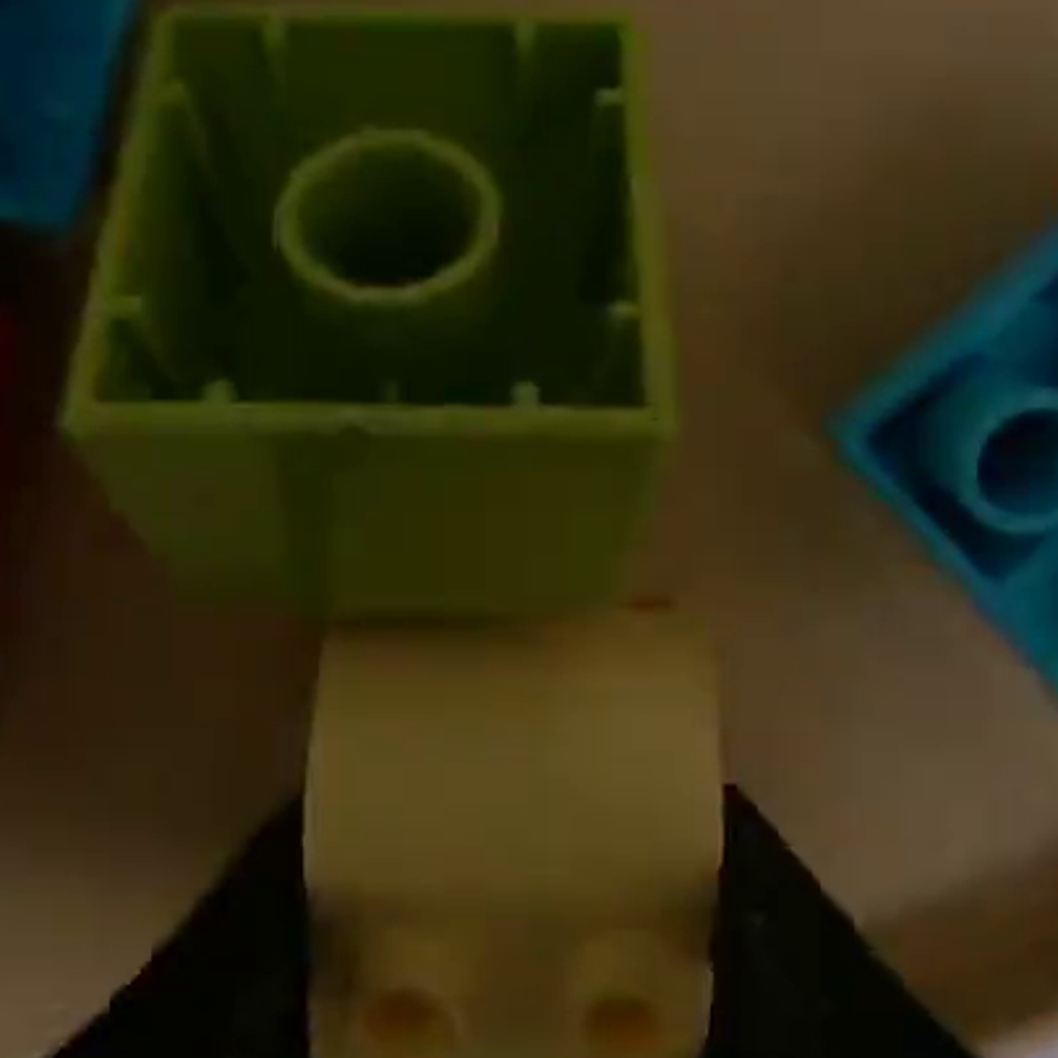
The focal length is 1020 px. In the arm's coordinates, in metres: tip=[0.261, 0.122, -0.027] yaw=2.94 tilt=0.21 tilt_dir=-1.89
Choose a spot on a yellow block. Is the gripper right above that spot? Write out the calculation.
Yellow block: at (513, 758)
Going straight down, the gripper lands at: (513, 850)
Gap right in the picture ≈ -0.001 m
Gap up in the picture ≈ 0.019 m
Picture right, in the arm's axes = (cos(yaw), sin(yaw)) = (cos(2.94), sin(2.94)) = (-0.980, 0.200)
Picture up, in the arm's axes = (-sin(yaw), cos(yaw)) = (-0.200, -0.980)
Move = gap right × picture right + gap up × picture up = -0.001 × (-0.980, 0.200) + 0.019 × (-0.200, -0.980) = (-0.003, -0.019) m
Goal = tip + move = (0.261, 0.122) + (-0.003, -0.019) = (0.258, 0.103) m
Length of the move = √((-0.003)² + (-0.019)²) = 0.019 m
Lined up (within 0.02 m)? 0.019 < 0.02, so yes
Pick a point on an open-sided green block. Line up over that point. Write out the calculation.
Open-sided green block: at (369, 474)
Going straight down, the gripper lands at: (513, 850)
Gap right in the picture ≈ -0.009 m
Gap up in the picture ≈ 0.044 m
Picture right, in the arm's axes = (cos(yaw), sin(yaw)) = (cos(2.94), sin(2.94)) = (-0.980, 0.200)
Picture up, in the arm's axes = (-sin(yaw), cos(yaw)) = (-0.200, -0.980)
Move = gap right × picture right + gap up × picture up = -0.009 × (-0.980, 0.200) + 0.044 × (-0.200, -0.980) = (0.000, -0.045) m
Goal = tip + move = (0.261, 0.122) + (0.000, -0.045) = (0.261, 0.077) m
Length of the move = √(0.000² + (-0.045)²) = 0.045 m
Lined up before moving (within 0.02 m)? 0.045 ≥ 0.02, so no
